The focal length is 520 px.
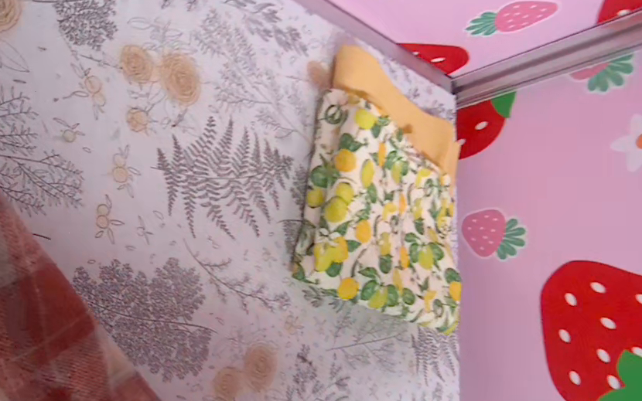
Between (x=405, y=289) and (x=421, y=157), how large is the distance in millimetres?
157

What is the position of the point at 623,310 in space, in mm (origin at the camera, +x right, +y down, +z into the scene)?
(355, 130, 681)

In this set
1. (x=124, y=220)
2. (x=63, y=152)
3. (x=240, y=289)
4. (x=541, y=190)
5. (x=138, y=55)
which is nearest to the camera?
(x=63, y=152)

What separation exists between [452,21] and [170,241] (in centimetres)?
46.4

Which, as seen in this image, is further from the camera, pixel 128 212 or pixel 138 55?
pixel 138 55

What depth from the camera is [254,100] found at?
0.491 m

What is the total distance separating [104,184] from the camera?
0.361 metres

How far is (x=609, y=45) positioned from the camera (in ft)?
2.408

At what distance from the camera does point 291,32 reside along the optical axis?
54.4cm

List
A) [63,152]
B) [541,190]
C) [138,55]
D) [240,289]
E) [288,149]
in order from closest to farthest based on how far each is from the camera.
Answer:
[63,152] → [138,55] → [240,289] → [288,149] → [541,190]

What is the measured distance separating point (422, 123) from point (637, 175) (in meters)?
0.257

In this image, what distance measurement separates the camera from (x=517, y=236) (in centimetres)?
77.6

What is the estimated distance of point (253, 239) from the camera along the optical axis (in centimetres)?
46.5

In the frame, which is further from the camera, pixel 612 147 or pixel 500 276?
pixel 500 276

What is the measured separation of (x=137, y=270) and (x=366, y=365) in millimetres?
297

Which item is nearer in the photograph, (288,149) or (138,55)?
(138,55)

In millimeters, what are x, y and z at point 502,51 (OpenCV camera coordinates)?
(230, -176, 780)

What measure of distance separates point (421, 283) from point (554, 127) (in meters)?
0.321

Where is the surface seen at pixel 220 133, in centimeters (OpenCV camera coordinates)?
(-9.0, -5.2, 45.3)

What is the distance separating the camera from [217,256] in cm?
43.0

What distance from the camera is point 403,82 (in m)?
0.695

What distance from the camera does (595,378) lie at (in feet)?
2.236

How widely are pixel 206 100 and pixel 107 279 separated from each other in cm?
17.0
